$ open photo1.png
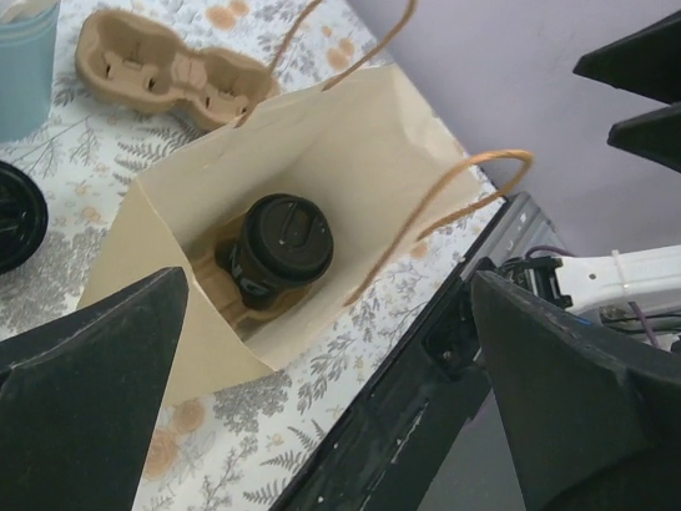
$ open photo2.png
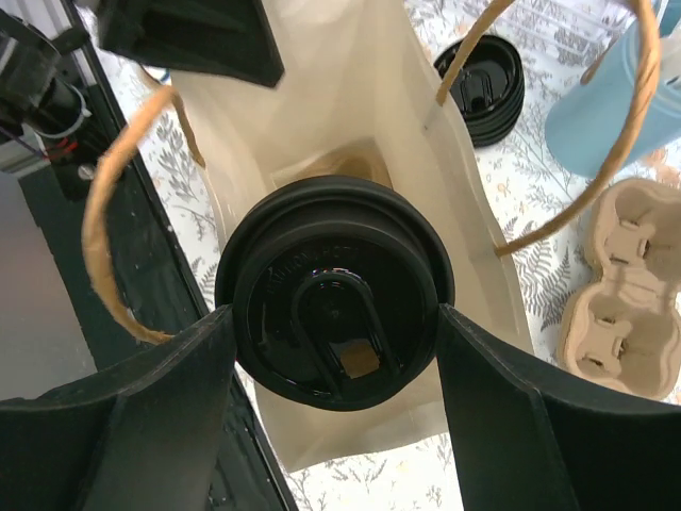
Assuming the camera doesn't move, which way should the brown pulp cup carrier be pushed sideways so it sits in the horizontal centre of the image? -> left
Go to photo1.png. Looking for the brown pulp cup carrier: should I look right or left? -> left
